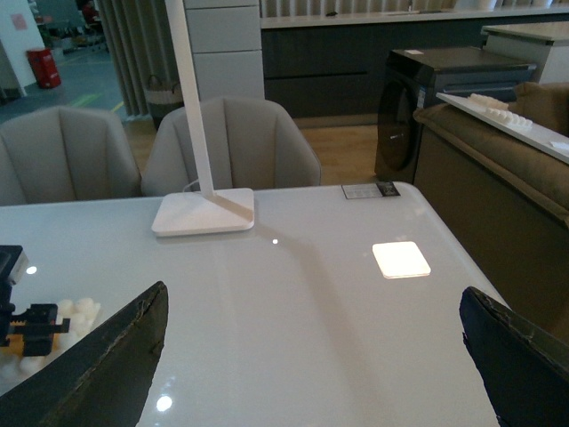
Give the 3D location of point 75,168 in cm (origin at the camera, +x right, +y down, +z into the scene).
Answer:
(-62.2, -14.6, 104.5)

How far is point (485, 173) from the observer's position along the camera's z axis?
4.491 ft

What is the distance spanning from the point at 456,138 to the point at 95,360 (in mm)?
1677

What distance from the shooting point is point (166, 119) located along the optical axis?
98.9 centimetres

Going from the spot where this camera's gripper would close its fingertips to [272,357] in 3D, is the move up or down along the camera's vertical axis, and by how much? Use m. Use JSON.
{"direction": "down", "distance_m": 0.174}

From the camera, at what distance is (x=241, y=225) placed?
75.0 cm

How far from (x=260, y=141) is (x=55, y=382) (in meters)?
1.04

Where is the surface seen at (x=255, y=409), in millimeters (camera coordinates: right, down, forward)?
(-36, 237, 435)

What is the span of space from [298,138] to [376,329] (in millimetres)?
654

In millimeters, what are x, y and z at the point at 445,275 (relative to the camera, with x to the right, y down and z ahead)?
(288, 103, 630)

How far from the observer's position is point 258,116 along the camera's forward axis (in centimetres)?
105.2

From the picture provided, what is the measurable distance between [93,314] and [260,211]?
40.8cm

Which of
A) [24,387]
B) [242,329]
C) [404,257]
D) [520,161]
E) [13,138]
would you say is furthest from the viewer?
[520,161]

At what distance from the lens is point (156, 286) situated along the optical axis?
9.5 cm

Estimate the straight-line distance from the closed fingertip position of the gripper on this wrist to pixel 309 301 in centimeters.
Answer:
50.1

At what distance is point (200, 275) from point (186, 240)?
121 millimetres

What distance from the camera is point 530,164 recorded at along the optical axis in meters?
1.13

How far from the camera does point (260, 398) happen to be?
44.6cm

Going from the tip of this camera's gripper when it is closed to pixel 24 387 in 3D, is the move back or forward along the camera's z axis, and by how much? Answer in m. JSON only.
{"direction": "back", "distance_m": 0.038}

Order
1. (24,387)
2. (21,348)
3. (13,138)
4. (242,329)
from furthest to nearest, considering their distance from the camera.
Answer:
(13,138), (242,329), (21,348), (24,387)

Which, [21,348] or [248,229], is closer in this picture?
[21,348]

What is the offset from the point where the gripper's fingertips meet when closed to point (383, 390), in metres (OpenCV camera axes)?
(0.119, 0.199, 0.349)

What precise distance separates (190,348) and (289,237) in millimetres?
311

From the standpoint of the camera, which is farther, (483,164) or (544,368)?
(483,164)

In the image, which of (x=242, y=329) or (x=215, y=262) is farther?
(x=215, y=262)

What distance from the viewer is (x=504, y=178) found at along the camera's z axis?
121.2cm

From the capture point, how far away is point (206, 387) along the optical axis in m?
0.46
